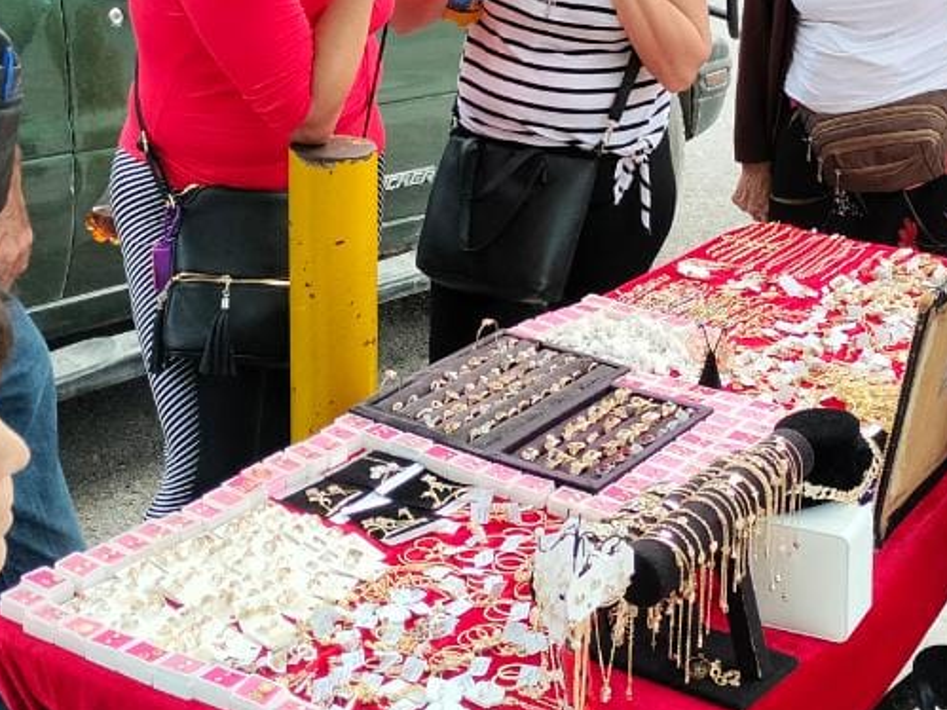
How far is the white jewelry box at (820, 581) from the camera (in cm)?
212.5
